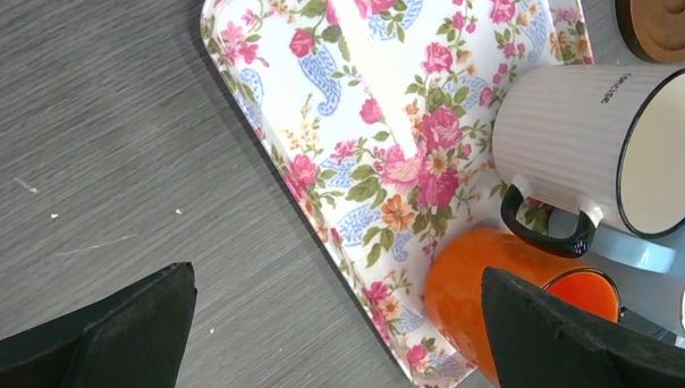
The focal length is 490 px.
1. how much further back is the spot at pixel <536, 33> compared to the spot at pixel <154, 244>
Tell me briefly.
Roughly 6.1 cm.
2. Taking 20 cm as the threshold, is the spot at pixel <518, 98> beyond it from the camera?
yes
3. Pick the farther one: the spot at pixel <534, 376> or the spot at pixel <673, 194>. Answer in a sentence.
The spot at pixel <673, 194> is farther.
